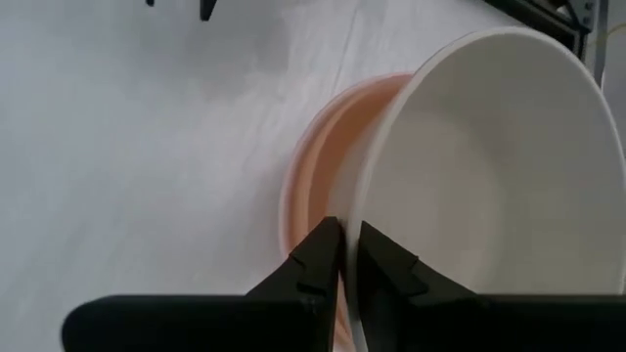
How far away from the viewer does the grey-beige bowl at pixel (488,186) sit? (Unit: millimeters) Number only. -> 162
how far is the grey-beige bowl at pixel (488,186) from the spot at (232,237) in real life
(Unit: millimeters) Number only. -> 174
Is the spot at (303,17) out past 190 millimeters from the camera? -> Yes
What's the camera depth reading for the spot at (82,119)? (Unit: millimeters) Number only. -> 218
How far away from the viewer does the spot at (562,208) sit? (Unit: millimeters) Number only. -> 157
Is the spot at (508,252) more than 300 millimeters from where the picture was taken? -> No
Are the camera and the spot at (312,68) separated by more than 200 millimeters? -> Yes
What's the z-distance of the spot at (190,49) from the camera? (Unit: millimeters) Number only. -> 246
